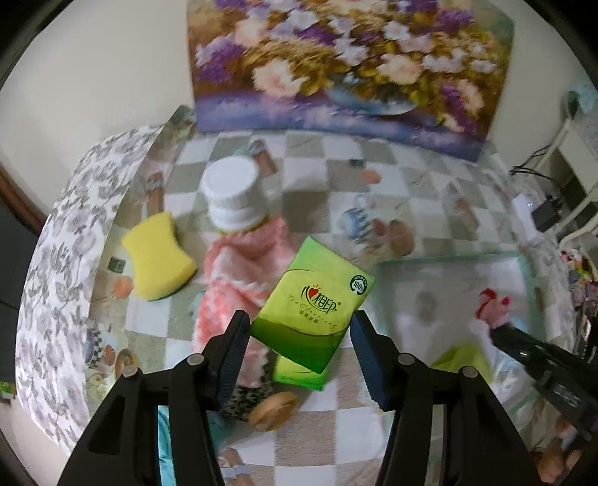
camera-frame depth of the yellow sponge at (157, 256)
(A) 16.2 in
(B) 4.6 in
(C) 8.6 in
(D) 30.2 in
(C)
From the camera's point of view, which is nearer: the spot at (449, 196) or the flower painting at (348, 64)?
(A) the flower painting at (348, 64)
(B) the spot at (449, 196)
(A)
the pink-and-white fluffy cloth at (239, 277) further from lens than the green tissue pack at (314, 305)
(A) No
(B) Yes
(B)
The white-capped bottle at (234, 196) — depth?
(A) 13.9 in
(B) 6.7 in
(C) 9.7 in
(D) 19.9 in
(B)
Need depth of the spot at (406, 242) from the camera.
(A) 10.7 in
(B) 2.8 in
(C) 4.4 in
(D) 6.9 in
(A)
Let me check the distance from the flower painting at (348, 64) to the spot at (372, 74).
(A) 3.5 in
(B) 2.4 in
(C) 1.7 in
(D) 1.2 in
(C)
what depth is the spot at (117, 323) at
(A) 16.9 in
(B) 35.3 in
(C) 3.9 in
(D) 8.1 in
(D)
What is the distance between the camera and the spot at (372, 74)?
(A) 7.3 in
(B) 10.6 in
(B)
